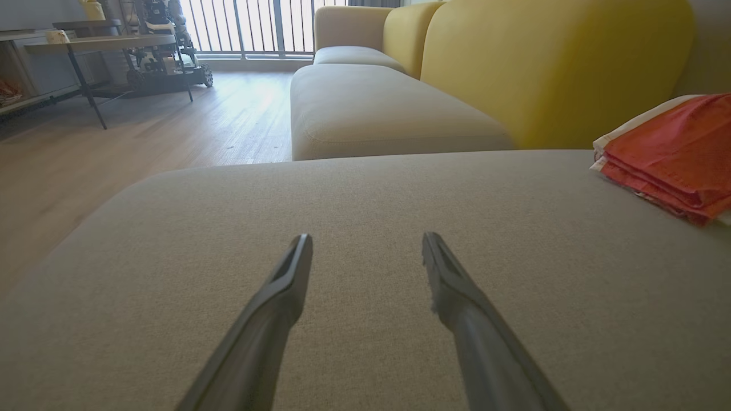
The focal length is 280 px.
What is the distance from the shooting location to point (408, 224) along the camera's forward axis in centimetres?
29.0

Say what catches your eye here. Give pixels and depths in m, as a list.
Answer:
- desk (85, 42): 1.499 m
- yellow backrest (542, 68): 0.672 m

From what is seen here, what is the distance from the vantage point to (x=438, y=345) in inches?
7.48

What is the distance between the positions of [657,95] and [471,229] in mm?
733

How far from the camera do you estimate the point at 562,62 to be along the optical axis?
0.626 metres

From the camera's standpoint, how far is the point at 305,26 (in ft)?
11.187

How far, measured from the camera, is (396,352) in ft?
0.609

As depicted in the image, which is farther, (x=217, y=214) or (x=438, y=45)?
(x=438, y=45)

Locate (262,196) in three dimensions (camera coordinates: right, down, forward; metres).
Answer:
(-0.122, -0.001, 0.341)

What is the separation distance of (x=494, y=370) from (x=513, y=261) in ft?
0.735

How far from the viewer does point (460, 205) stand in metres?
0.320

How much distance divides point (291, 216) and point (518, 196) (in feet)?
0.889

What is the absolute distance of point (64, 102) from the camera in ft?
6.938

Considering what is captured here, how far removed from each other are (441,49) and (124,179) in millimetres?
1507

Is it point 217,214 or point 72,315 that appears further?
point 217,214

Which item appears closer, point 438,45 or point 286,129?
point 438,45

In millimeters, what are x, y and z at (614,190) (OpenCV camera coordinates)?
(335, -8, 362)

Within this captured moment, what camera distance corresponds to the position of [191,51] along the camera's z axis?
244.2 cm
